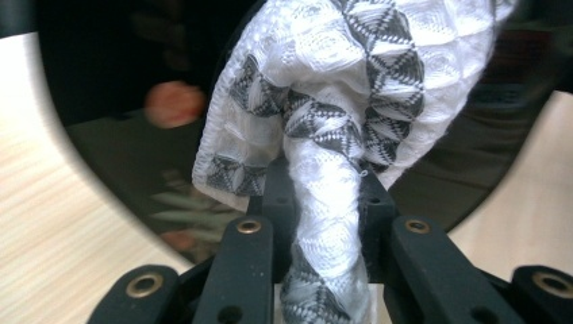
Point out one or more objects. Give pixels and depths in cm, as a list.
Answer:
- bunched cloth (338, 127): 7.8 cm

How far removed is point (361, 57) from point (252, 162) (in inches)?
2.10

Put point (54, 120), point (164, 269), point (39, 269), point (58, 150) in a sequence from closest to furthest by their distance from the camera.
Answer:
point (164, 269)
point (39, 269)
point (58, 150)
point (54, 120)

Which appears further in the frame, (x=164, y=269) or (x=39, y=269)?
(x=39, y=269)

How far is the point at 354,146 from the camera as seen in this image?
3.13 inches

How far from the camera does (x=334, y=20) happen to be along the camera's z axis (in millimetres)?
74

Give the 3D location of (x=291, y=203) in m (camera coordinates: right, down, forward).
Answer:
(0.001, 0.011, 0.078)

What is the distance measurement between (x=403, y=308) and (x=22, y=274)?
0.199 meters

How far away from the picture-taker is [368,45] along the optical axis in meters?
0.070

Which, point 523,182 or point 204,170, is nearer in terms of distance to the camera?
point 204,170

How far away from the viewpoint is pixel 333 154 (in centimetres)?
7.8

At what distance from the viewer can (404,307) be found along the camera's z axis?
66 mm

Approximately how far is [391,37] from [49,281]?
0.204m

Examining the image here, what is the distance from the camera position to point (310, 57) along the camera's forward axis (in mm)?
73

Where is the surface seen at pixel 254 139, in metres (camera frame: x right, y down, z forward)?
(-0.011, -0.007, 0.098)

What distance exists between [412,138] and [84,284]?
0.183 metres

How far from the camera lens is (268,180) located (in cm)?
8.8

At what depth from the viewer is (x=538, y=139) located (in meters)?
0.291
